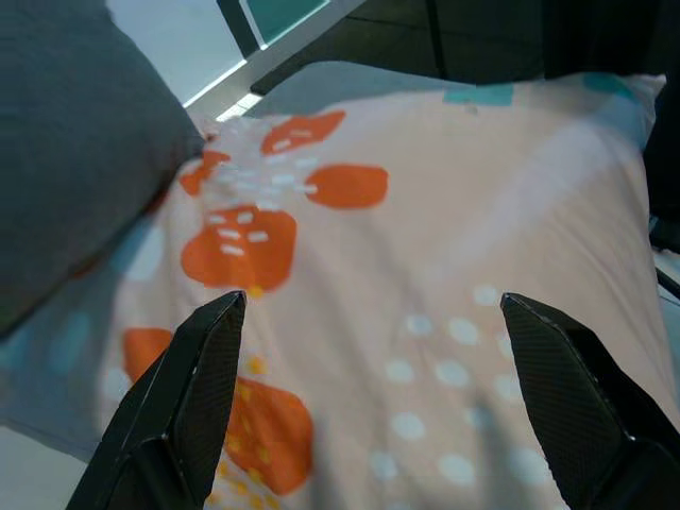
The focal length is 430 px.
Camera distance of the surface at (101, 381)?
261 millimeters.
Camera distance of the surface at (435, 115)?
295 millimeters.
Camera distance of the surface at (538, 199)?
227 millimeters.
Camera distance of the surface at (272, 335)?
216 millimeters.
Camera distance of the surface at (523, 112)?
284 millimeters.
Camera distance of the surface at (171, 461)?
69 millimeters.
